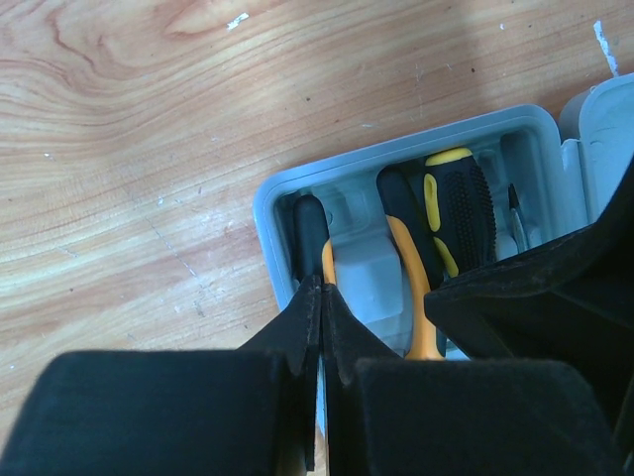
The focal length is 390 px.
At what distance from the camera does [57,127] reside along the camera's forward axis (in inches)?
6.18

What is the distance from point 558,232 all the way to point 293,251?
0.106 metres

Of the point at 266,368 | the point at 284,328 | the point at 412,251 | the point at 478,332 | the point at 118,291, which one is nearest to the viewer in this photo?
the point at 266,368

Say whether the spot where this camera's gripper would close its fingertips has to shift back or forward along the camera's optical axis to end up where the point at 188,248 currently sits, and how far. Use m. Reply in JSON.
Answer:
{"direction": "forward", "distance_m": 0.021}

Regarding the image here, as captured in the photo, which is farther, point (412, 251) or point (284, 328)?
point (412, 251)

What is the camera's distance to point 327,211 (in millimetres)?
165

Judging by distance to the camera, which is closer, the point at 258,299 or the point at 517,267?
the point at 517,267

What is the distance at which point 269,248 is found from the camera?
0.486ft

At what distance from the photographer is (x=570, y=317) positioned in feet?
0.272

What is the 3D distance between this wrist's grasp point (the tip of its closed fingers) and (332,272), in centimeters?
0.8

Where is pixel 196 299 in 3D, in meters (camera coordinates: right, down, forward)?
(-0.058, 0.027, 0.176)

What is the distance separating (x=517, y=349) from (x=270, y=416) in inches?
3.71

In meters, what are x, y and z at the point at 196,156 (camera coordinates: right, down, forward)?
(-0.053, -0.036, 0.163)

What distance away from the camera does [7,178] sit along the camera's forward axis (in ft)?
0.525

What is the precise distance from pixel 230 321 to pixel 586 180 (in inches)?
6.37

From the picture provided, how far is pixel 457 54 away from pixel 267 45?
7.8 cm

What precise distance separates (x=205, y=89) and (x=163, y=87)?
0.055 ft

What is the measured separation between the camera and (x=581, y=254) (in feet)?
0.239

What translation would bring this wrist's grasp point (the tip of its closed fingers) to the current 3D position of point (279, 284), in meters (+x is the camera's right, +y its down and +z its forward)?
(-0.016, -0.002, 0.002)

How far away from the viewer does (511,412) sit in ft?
0.103

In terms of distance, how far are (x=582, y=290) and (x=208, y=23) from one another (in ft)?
0.514

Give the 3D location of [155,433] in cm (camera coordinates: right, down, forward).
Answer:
(-1.3, 1.5, 3.0)

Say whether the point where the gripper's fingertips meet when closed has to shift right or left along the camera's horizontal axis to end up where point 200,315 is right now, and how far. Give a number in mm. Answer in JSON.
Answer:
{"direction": "left", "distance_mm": 56}

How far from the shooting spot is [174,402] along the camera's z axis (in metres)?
0.032

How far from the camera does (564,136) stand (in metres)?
0.160

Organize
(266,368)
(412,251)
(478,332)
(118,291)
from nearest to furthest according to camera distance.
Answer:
(266,368) → (478,332) → (412,251) → (118,291)

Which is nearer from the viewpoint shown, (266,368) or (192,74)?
(266,368)
